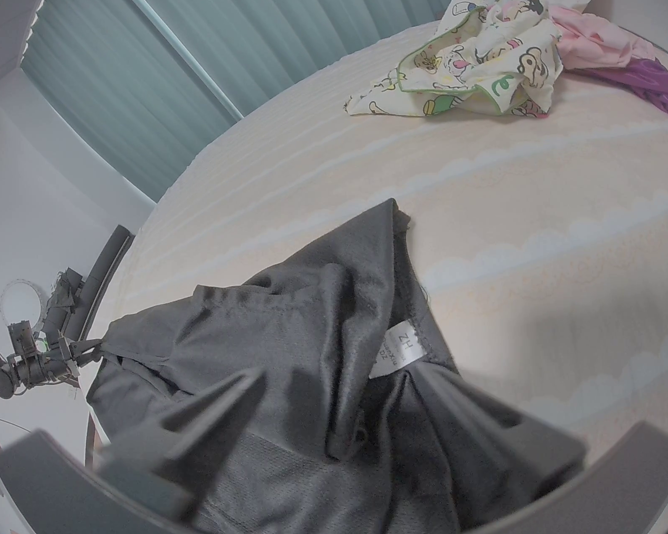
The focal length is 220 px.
<question>Determine whether pixel <175, 167> or pixel <493, 299> is closer to the camera.</question>
<answer>Pixel <493, 299></answer>
<question>Give me the direct distance from pixel <387, 416> to pixel <503, 313>.</question>
<answer>~7.7 centimeters</answer>
<question>camera distance: pixel <147, 275> less than pixel <387, 416>? Answer yes or no.</question>
<answer>No</answer>
<question>how much behind pixel <503, 313> is pixel <142, 187></question>
<answer>~171.8 centimeters</answer>
